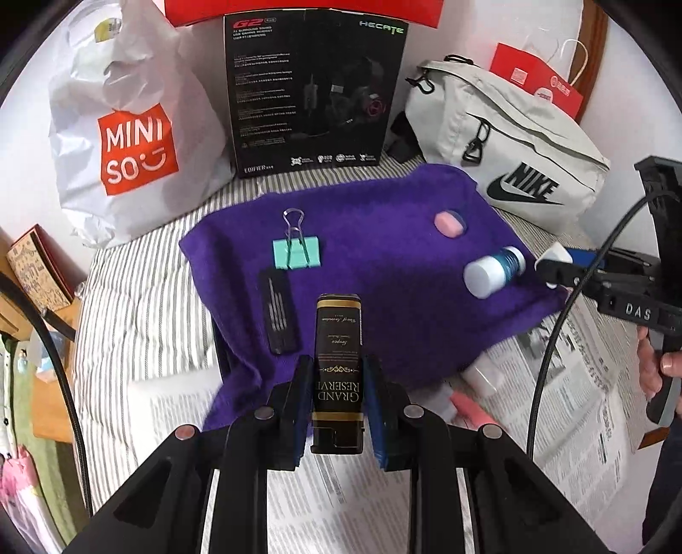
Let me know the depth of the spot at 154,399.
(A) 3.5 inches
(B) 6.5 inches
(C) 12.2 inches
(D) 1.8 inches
B

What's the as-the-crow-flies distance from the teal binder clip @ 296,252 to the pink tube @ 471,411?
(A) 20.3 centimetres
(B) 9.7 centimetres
A

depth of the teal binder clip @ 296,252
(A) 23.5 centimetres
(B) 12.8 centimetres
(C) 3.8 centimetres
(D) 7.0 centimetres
A

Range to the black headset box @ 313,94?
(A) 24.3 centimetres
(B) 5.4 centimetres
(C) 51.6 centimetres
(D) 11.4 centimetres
A

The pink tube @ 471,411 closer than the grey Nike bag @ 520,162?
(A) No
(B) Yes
B

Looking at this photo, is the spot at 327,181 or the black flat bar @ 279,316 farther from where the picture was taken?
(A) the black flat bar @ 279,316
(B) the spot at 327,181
B

